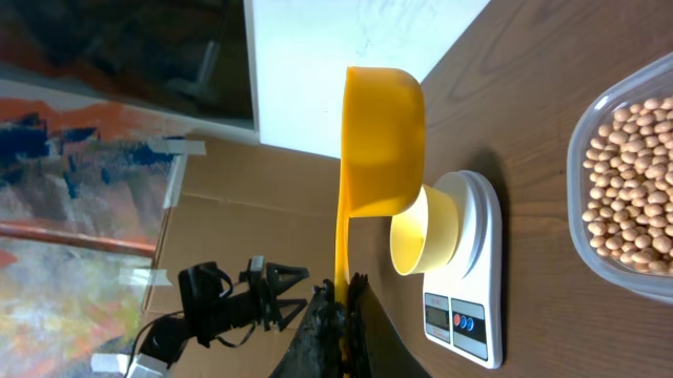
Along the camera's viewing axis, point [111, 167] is 112.6 cm out.
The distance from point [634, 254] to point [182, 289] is 61.7 cm.
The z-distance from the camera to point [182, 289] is 60.0 cm.
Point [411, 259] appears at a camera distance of 45.4 cm.
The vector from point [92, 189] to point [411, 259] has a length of 110.7 cm.
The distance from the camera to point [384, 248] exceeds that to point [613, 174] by 57.2 cm.
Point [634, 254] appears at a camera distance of 17.2 cm.
